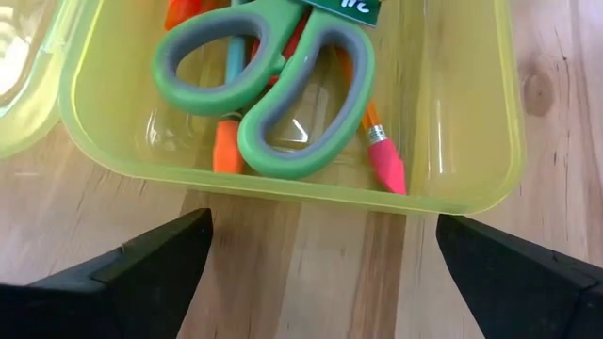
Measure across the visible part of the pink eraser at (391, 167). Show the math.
Real span ≈ 1.2 cm
Endpoints: (377, 174), (403, 162)
Span in the image = √((403 - 377)² + (174 - 162)²) = 29 px
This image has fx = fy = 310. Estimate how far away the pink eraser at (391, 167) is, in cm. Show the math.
Distance = focal length · real span / span in the image = 310 · 1.2 / 29 = 12.8 cm
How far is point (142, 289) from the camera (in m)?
0.07
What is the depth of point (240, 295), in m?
0.11
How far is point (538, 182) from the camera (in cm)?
14.5
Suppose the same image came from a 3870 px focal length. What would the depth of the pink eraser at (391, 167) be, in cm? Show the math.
Distance = focal length · real span / span in the image = 3870 · 1.2 / 29 = 160.1 cm
